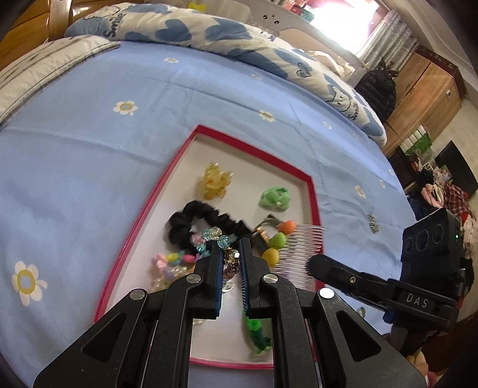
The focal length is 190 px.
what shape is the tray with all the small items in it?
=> it's rectangular.
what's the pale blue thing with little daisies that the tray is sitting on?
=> a bed sheet
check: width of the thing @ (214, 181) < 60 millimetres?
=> Yes
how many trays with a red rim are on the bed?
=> just one
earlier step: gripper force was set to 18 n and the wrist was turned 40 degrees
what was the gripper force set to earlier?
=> 18 n
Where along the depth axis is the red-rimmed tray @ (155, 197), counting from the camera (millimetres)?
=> ~179 millimetres
